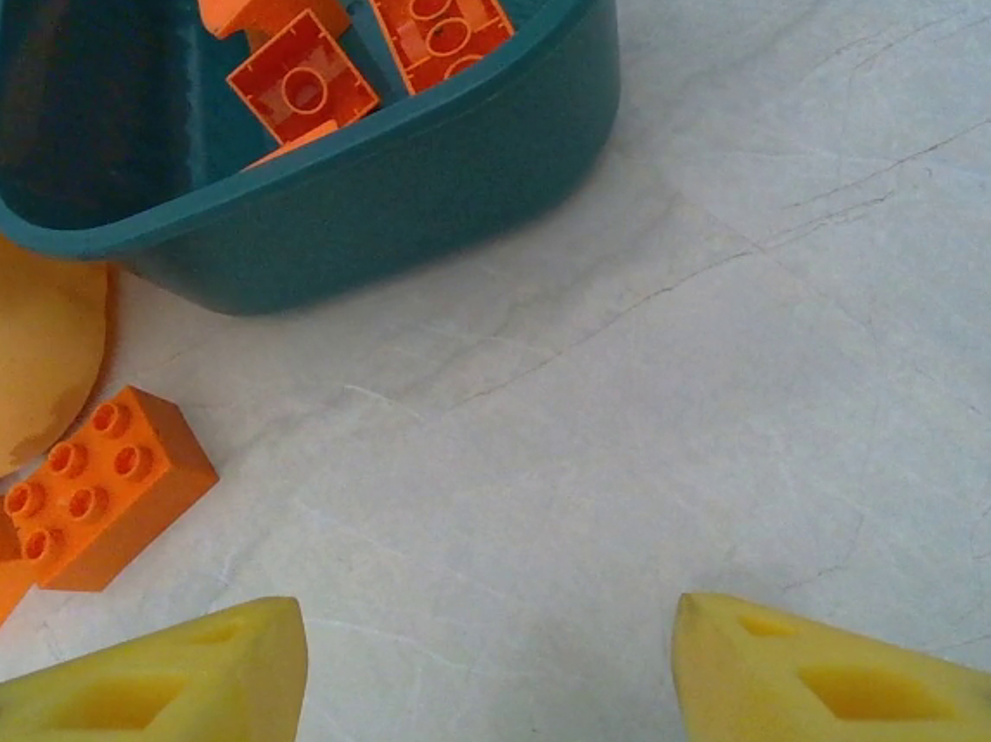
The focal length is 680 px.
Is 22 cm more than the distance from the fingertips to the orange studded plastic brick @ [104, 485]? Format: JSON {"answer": true}
